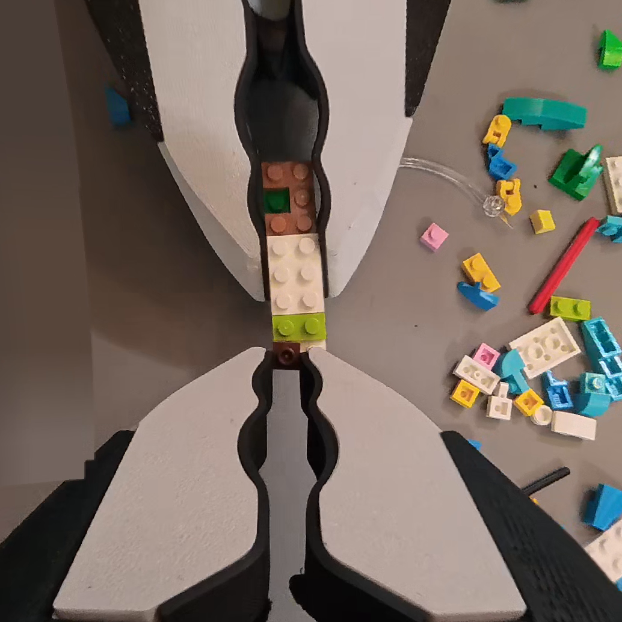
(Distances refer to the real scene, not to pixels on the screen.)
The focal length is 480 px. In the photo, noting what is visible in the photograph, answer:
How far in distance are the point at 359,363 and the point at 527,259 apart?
0.269 ft

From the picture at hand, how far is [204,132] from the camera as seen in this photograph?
141mm

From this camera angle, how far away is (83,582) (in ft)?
0.195

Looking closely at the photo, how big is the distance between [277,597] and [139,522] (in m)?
0.116

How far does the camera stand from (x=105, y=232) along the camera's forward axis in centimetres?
19.2

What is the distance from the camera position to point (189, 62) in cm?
13.7

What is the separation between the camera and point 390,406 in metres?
0.099

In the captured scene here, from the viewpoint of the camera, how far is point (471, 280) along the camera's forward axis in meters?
0.200

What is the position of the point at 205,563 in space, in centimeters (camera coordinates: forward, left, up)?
(6.3, 1.5, -3.6)

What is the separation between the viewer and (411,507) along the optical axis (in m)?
0.075

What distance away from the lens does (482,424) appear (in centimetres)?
18.5

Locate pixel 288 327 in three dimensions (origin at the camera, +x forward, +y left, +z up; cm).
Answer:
(14.5, 0.7, -0.7)

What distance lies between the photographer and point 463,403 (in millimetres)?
181

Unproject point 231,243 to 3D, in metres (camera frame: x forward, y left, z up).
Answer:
(0.152, 0.025, 0.019)
